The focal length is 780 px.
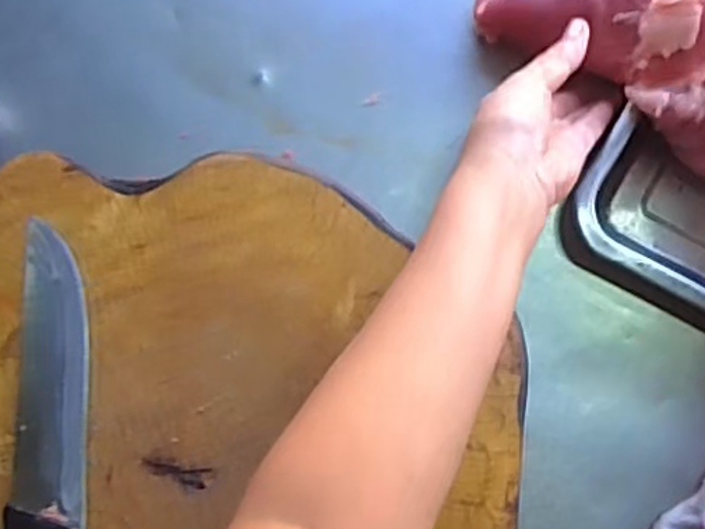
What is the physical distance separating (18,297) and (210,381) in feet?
0.443

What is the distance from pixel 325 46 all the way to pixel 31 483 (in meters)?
0.370

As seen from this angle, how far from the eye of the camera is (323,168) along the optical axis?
58.9 cm

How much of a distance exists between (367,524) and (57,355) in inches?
10.18

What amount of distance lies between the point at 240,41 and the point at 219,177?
152mm

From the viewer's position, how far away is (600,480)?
0.556 metres

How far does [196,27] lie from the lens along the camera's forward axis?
0.599 metres

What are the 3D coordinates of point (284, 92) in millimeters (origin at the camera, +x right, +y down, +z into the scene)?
(-53, -125, 597)

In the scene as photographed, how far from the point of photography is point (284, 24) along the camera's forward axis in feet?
1.967

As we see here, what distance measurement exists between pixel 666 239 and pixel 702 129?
84 mm

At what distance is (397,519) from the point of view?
33.6 cm

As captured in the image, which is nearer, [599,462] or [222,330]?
[222,330]

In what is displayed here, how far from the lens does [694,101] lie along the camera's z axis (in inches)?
19.67

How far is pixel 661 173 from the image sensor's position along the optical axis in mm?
558

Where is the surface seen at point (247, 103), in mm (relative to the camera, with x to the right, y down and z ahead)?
(-80, -117, 596)

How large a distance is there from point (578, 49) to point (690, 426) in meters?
0.271

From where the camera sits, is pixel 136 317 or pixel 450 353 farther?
pixel 136 317

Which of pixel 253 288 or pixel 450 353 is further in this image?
pixel 253 288

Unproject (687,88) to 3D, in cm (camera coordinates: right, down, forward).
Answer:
(20.2, -10.4, 49.8)

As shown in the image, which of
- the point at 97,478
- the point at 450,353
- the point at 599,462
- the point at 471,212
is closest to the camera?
the point at 450,353

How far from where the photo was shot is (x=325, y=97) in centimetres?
59.4

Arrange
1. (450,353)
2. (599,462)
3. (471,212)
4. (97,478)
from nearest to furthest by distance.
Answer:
1. (450,353)
2. (471,212)
3. (97,478)
4. (599,462)

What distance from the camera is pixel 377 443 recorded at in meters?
0.345
